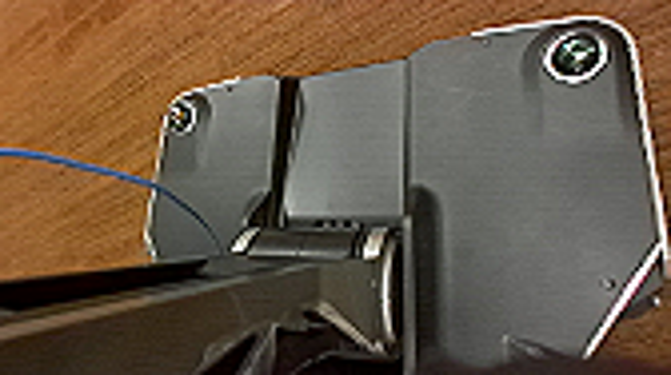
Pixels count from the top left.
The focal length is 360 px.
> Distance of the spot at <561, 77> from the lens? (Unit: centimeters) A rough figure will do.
About 37 centimetres.
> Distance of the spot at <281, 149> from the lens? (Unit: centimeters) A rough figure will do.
About 51 centimetres.
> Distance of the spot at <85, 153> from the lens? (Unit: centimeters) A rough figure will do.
About 81 centimetres.
